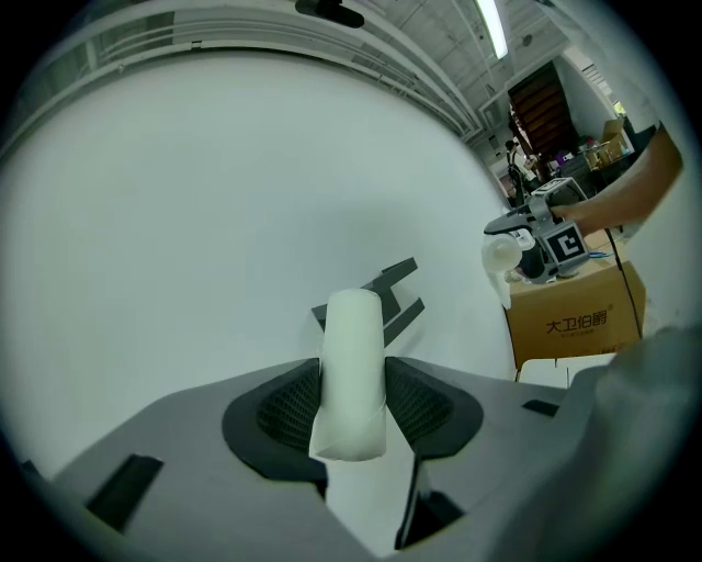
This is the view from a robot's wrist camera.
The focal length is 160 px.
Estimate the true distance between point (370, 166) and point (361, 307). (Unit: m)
0.47 meters.

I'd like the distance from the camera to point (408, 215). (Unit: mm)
452 millimeters.

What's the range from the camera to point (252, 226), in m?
0.24 meters.

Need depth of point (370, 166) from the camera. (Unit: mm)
432 millimeters.

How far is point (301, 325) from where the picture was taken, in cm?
25 centimeters.

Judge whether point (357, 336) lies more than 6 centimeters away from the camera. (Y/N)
Y.

